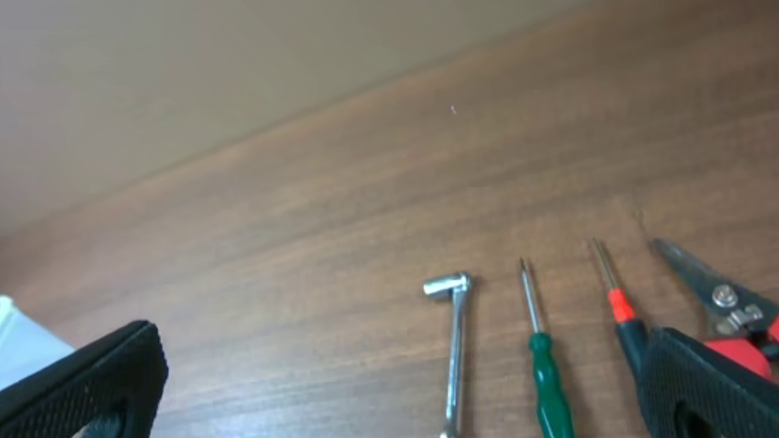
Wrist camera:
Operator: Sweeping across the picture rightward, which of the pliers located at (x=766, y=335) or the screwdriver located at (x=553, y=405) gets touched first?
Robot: the screwdriver
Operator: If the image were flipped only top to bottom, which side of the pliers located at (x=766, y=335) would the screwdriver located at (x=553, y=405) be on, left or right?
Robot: left
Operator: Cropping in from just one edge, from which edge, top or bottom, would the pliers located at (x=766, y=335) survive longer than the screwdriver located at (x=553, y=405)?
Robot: bottom
